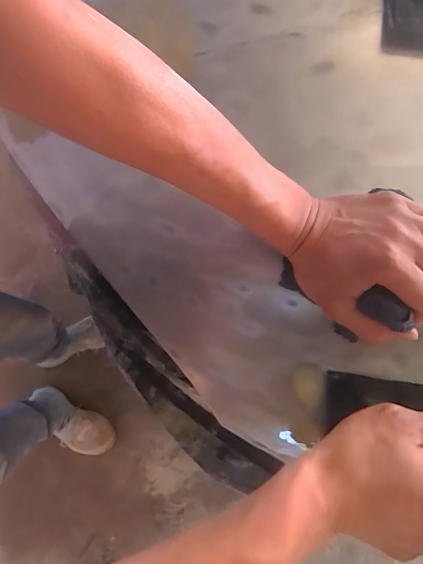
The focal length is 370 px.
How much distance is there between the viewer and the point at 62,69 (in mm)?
184

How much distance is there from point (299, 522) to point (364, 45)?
1.395ft

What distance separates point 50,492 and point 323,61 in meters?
1.372

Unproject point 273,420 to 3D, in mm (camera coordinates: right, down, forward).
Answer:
(58, 125, 352)

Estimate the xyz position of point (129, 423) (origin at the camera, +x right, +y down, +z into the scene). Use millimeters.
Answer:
(-261, 455, 1291)

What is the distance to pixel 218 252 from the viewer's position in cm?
35.8

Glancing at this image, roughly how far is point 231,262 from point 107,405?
43.54 inches

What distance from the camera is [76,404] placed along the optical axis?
132.7 cm

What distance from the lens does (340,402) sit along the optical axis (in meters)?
0.335

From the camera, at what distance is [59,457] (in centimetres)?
127.9

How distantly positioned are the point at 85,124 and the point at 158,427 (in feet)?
3.934

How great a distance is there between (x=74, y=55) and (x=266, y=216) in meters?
0.156

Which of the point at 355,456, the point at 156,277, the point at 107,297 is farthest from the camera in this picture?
the point at 107,297

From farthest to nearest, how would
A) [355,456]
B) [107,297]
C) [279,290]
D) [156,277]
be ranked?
[107,297] > [156,277] > [279,290] > [355,456]

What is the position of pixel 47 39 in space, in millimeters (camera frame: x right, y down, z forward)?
(-79, -117, 172)

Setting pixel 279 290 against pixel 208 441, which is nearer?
pixel 279 290

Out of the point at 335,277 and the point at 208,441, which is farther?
the point at 208,441

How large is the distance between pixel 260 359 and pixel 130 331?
367 millimetres

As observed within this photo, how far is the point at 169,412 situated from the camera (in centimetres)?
71.9

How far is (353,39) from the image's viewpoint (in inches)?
14.07

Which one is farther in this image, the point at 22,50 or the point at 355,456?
the point at 355,456

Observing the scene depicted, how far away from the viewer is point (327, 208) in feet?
0.983

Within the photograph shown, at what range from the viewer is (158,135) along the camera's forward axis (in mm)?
217
